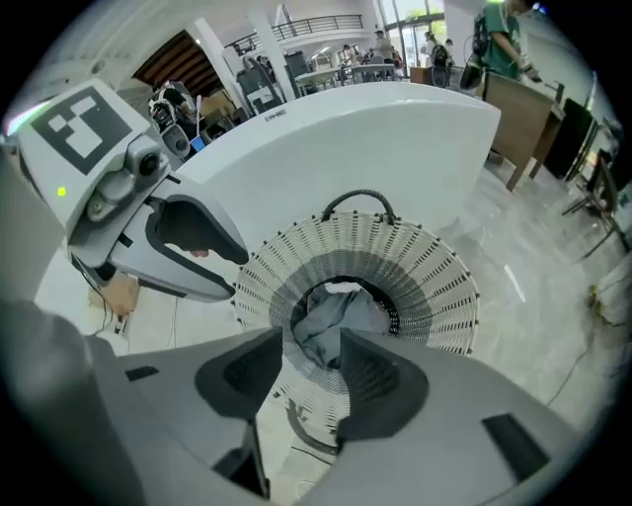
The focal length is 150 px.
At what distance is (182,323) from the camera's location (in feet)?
2.607

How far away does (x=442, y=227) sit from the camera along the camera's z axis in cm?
61.0

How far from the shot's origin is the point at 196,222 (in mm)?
128

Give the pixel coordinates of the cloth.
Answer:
(337, 315)

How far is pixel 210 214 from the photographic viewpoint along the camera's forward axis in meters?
0.126

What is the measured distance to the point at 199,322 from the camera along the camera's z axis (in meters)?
0.764
